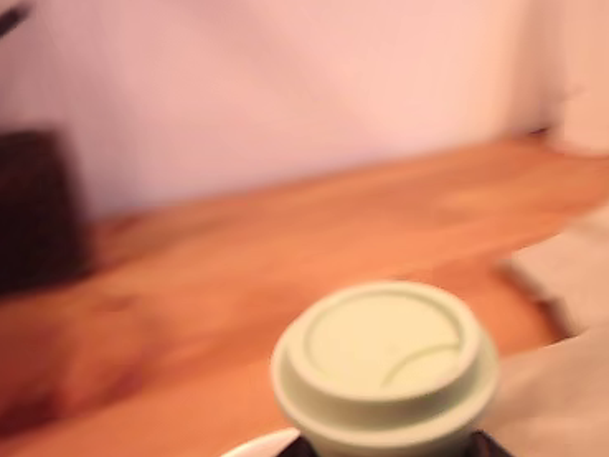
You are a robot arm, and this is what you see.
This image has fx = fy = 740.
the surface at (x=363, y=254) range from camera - 479mm
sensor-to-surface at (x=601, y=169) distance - 590mm
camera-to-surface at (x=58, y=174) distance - 448mm
